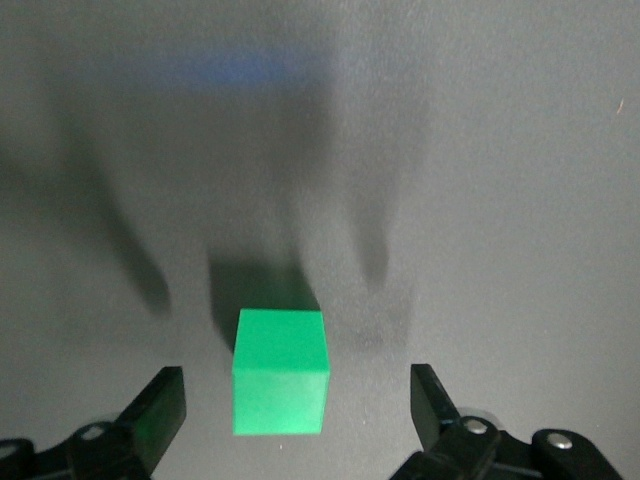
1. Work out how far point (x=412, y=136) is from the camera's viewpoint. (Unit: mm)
131
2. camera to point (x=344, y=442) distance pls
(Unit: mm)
203
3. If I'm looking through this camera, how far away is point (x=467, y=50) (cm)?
12.0
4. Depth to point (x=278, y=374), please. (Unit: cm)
13.4
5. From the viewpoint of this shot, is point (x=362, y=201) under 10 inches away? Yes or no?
yes
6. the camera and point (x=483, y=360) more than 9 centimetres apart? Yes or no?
yes
